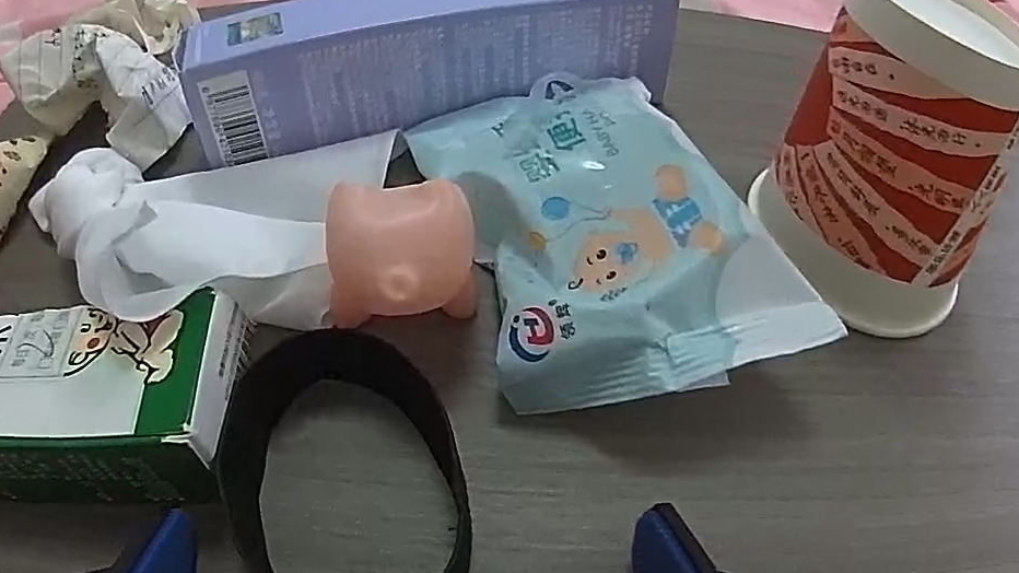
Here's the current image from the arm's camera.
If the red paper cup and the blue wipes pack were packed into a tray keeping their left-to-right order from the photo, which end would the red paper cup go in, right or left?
right

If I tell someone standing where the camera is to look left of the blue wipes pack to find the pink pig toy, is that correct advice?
yes

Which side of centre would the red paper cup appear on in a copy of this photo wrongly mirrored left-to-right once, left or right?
left

